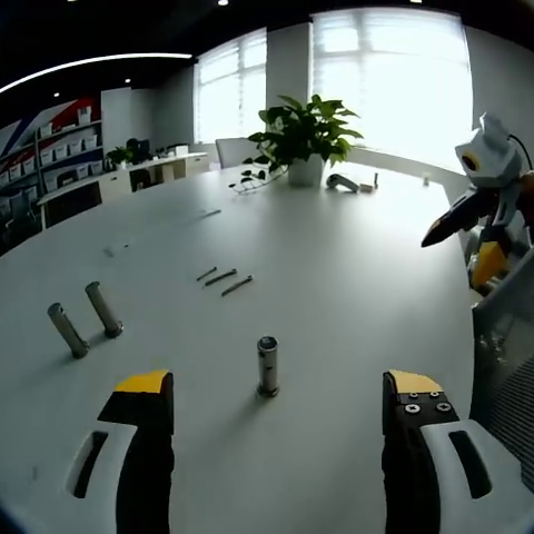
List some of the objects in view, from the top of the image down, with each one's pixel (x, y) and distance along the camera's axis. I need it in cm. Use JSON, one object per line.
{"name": "green potted plant", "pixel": [299, 138], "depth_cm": 72.4}
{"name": "green potted plant", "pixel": [119, 156], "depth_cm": 233.5}
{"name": "white storage bin", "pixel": [96, 168], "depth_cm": 345.0}
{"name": "metal cylindrical pin", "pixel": [112, 327], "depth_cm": 21.7}
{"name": "metal cylindrical pin", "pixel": [267, 345], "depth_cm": 14.8}

